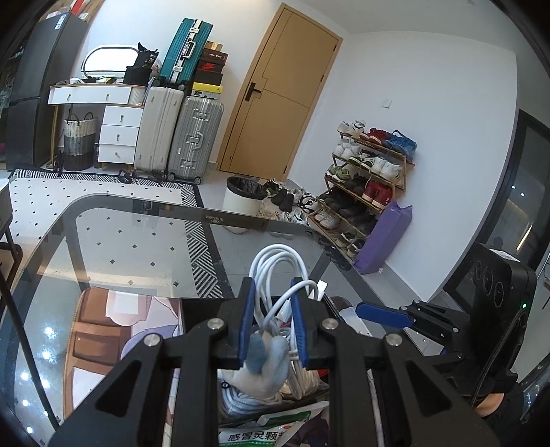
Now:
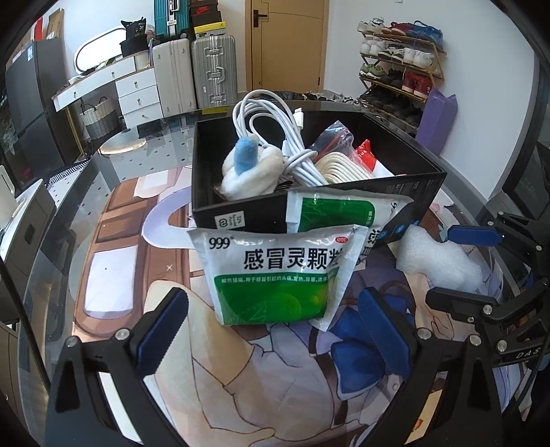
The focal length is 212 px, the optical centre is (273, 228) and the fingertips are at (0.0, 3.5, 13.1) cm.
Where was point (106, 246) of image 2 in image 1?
[85, 365]
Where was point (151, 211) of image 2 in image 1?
[125, 345]
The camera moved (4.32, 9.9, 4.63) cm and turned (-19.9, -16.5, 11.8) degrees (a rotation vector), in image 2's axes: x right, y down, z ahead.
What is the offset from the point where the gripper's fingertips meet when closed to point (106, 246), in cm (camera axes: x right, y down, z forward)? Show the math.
In image 1: (85, 365)
Lens distortion: too large to triangulate
Depth ≈ 15.6 cm
Right of the camera ≈ -16.1 cm
Down from the camera ≈ 1.7 cm
Offset = (right, down, depth) − fingertips = (-16.1, 1.7, 15.6) − (0.0, 3.5, 13.1) = (-16.1, -1.8, 2.5) cm
Is that point where the fingertips would close? no
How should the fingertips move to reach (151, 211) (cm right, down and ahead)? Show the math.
In image 1: (125, 345)
Lens distortion: too large to triangulate
Depth ≈ 18.7 cm
Right of the camera ≈ -12.4 cm
Down from the camera ≈ -1.7 cm
Offset = (right, down, depth) − fingertips = (-12.4, -1.7, 18.7) − (0.0, 3.5, 13.1) = (-12.4, -5.2, 5.6) cm
Is that point where the fingertips would close? no
